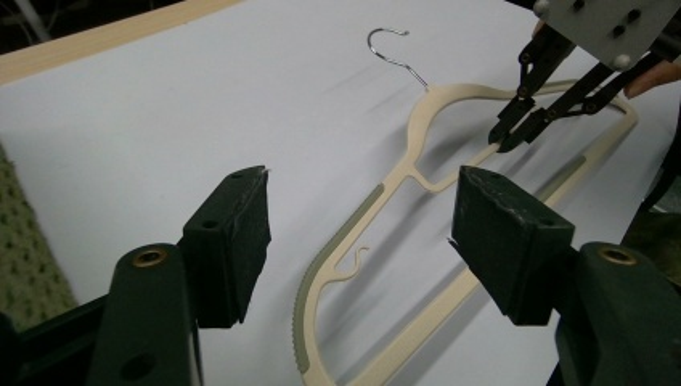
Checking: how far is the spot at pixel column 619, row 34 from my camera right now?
0.160 m
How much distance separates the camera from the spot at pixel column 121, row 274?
0.067 m
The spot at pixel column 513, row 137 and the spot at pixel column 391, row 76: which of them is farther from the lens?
the spot at pixel column 391, row 76
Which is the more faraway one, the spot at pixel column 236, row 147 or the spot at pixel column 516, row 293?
the spot at pixel column 236, row 147
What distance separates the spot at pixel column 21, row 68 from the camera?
0.357 m
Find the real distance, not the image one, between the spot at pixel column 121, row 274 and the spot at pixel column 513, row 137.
0.267 m
